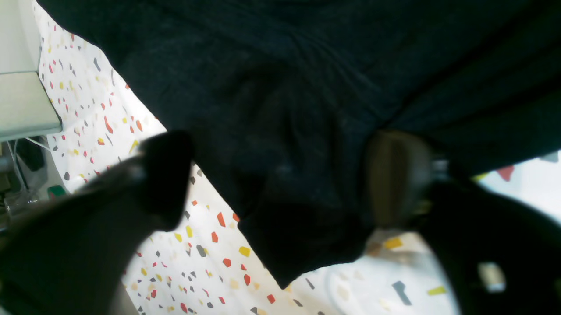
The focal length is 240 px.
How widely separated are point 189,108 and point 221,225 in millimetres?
106

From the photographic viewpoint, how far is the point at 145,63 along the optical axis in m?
0.164

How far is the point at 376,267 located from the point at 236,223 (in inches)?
4.37

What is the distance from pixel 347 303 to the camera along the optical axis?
15.4 cm

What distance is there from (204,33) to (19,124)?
0.331 meters

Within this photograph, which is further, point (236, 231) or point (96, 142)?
point (96, 142)

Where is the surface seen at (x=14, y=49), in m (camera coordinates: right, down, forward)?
(-0.412, -0.169, 0.350)

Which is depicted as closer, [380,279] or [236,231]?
[380,279]

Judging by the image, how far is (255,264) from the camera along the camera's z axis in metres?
0.196

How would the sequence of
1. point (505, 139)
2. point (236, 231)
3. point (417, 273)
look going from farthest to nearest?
point (236, 231) → point (417, 273) → point (505, 139)

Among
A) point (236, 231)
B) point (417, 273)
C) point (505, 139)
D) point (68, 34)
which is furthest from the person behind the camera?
point (68, 34)

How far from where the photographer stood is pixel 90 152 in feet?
1.051

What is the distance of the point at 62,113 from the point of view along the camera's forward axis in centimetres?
33.5

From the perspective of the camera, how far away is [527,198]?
88mm

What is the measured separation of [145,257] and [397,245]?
12.54 inches

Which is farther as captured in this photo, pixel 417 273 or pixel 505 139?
pixel 417 273

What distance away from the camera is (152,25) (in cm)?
17.9

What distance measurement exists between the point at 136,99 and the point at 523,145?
26.8cm

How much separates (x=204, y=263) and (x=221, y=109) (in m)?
0.166

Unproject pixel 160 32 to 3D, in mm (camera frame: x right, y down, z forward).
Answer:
(-93, -96, 177)

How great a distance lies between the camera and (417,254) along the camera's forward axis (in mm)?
123

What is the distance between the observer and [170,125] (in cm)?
16.4

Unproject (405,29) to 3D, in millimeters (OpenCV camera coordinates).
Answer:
(53, -57, 104)
